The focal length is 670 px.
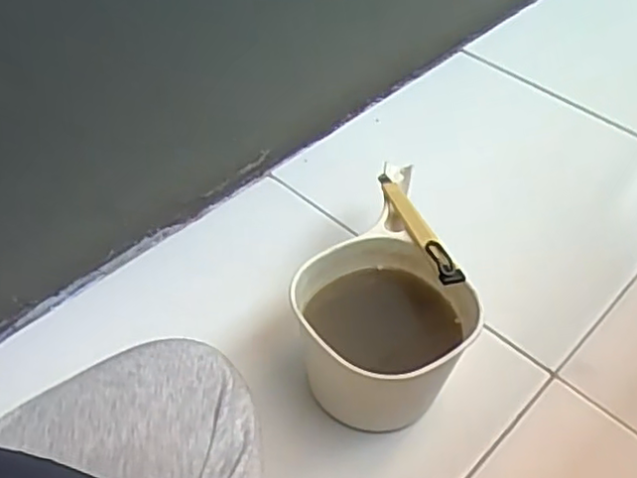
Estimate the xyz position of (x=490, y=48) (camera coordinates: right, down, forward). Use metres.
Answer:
(0.303, -0.336, 1.175)

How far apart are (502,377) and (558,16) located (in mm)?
803

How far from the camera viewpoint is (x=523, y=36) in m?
1.192

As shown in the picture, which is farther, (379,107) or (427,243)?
(379,107)

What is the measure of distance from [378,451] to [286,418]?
0.294 ft

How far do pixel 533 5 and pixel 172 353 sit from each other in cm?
95.1

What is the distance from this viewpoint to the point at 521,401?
2.043 ft

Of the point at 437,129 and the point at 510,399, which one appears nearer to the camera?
the point at 510,399

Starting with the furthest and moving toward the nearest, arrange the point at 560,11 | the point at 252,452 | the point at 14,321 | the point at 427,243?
1. the point at 560,11
2. the point at 14,321
3. the point at 427,243
4. the point at 252,452

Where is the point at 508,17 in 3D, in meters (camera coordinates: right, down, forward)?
(0.319, -0.372, 1.120)

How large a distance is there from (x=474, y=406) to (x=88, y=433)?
34.9 centimetres

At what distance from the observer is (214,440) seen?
1.451ft

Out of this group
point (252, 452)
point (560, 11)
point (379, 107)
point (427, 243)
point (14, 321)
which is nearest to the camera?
point (252, 452)

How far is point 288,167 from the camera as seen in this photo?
0.848m

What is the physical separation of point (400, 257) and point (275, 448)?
0.677 feet

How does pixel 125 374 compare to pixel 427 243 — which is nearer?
pixel 125 374

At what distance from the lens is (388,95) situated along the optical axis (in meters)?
0.929

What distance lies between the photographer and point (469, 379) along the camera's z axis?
0.633m

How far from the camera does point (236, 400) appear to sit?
19.17 inches

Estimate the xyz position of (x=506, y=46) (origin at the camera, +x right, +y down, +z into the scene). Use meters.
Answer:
(0.335, -0.344, 1.191)

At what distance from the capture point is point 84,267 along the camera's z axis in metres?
0.680

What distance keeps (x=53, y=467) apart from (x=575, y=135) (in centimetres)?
81.0

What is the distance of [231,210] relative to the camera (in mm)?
780
